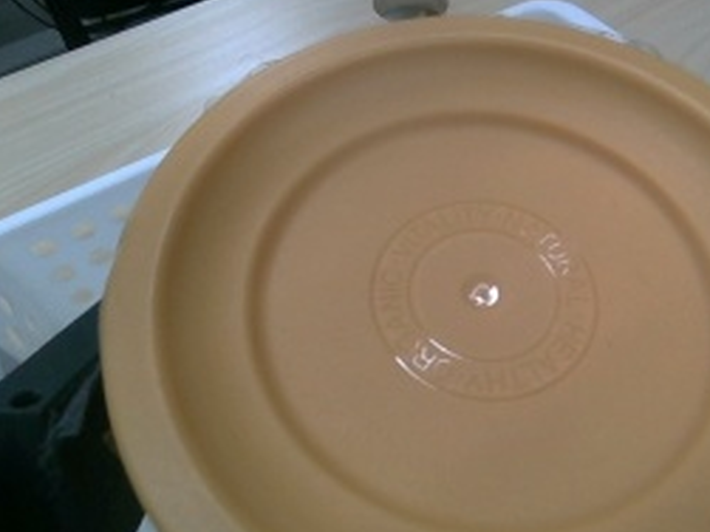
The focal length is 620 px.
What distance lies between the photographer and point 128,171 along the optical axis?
0.723 ft

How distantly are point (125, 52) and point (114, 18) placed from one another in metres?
0.630

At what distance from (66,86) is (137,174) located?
7.43 inches

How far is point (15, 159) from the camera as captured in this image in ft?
1.098

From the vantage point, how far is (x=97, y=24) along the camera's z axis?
0.928 m

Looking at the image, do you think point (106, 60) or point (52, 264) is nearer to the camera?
point (52, 264)

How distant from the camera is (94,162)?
1.084 feet

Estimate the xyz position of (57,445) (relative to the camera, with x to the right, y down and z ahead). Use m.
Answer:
(-0.030, 0.018, 0.065)

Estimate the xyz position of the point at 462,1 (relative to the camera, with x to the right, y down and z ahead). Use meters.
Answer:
(0.071, -0.174, 0.397)

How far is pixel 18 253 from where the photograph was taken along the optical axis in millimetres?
216

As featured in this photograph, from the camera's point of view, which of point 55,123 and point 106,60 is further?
point 106,60

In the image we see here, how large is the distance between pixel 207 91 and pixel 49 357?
0.309 meters

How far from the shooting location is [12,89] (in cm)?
36.9

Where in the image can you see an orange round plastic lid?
(490, 307)

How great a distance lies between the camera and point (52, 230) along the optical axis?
0.217 meters

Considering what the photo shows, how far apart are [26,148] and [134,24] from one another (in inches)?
27.07

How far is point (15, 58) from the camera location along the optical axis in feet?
4.688

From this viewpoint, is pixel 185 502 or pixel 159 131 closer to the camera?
pixel 185 502
